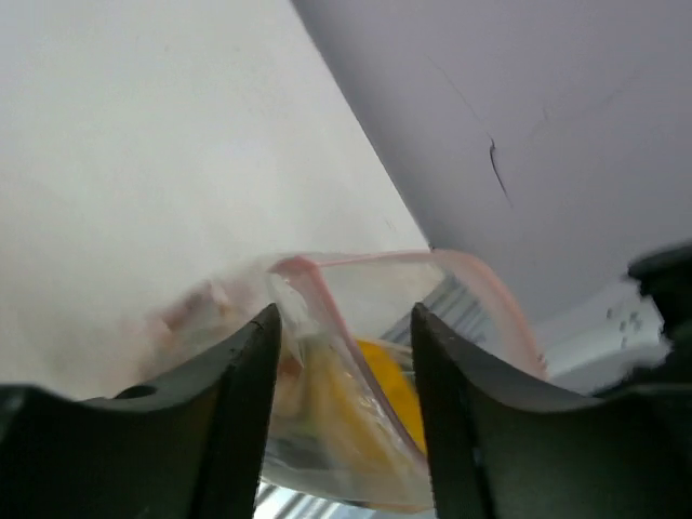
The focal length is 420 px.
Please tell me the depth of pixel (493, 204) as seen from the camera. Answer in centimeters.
73.1 cm
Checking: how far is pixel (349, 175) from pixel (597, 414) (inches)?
26.2 in
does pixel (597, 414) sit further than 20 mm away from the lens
yes
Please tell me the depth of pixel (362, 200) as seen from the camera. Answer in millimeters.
689 mm
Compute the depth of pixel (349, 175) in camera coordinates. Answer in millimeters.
687 mm
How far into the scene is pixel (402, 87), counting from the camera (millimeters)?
740 mm
